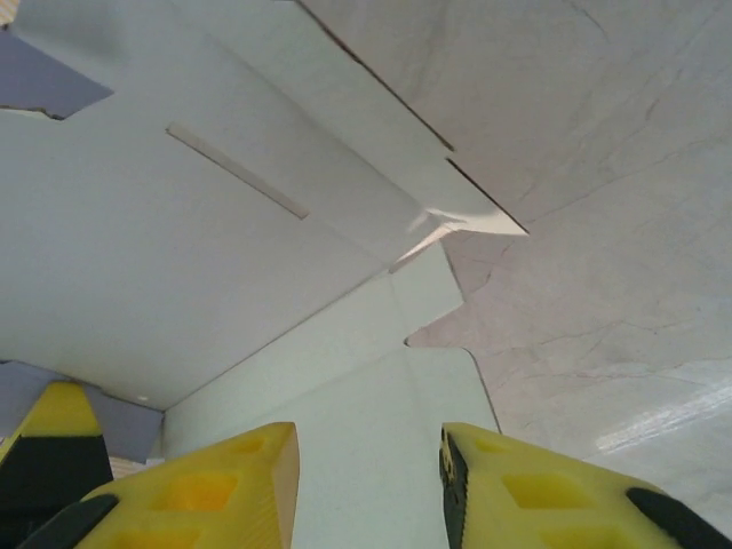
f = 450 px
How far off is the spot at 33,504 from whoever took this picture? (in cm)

21

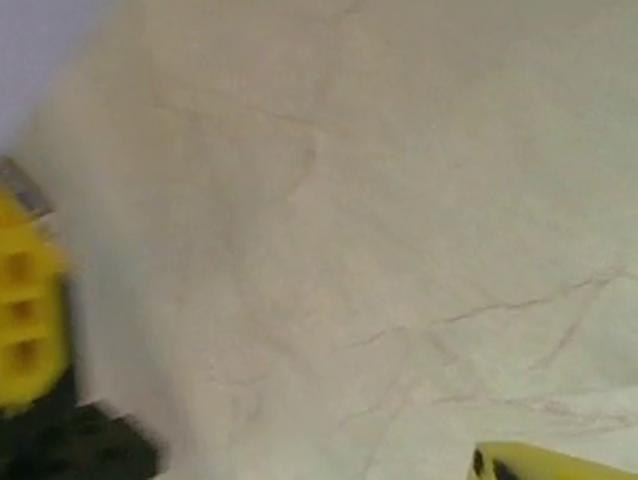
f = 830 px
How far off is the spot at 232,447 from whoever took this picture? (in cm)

38

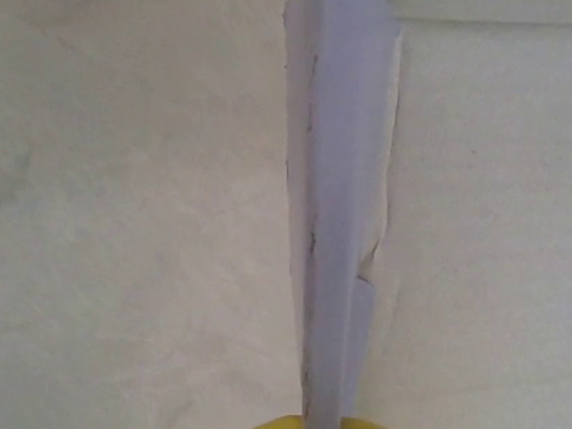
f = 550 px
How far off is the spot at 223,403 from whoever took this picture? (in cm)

28

